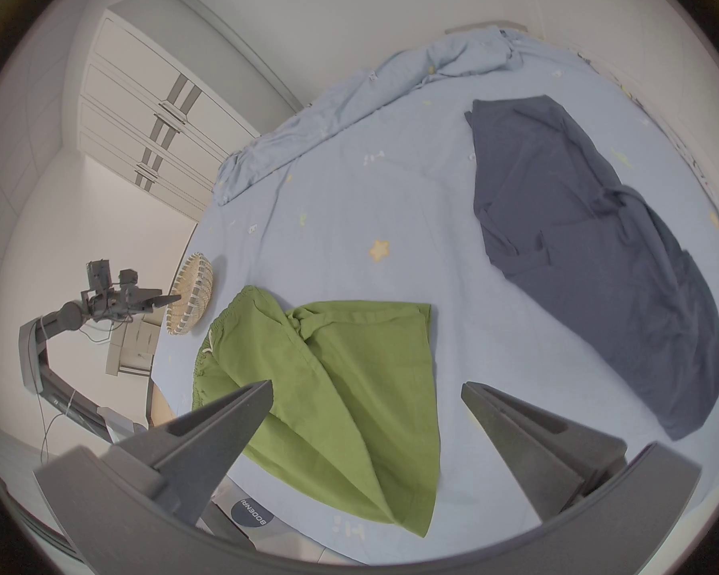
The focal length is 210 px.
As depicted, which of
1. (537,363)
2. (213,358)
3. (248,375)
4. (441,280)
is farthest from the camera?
(213,358)

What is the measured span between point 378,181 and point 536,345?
353mm

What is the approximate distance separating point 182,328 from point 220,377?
10.80 inches

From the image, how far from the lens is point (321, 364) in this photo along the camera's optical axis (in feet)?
0.86

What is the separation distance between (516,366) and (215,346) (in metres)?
0.50

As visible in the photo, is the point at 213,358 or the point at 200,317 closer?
the point at 213,358

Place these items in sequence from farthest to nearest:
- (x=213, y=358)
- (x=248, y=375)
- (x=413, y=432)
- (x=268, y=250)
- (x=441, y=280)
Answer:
(x=268, y=250) → (x=213, y=358) → (x=248, y=375) → (x=441, y=280) → (x=413, y=432)

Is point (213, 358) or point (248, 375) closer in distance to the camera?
point (248, 375)

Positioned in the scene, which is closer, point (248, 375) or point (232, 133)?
point (248, 375)

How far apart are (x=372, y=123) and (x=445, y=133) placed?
0.24 meters

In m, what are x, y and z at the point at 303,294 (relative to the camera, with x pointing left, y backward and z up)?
(0.095, -0.349, -0.012)

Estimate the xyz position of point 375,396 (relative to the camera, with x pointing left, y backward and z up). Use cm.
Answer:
(-1.8, -22.2, -12.5)

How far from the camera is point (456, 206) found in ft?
0.87

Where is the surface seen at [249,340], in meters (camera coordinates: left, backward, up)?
(0.196, -0.339, -0.095)

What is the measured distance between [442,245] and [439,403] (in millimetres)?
189

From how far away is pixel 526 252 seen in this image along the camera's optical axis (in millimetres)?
187

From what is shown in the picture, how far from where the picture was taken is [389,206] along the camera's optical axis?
0.32 metres

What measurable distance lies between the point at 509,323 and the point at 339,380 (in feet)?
0.69

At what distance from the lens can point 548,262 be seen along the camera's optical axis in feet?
0.54

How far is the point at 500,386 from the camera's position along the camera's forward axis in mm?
169

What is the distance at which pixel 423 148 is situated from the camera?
336mm

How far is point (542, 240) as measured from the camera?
180mm

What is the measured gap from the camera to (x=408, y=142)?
1.186 feet
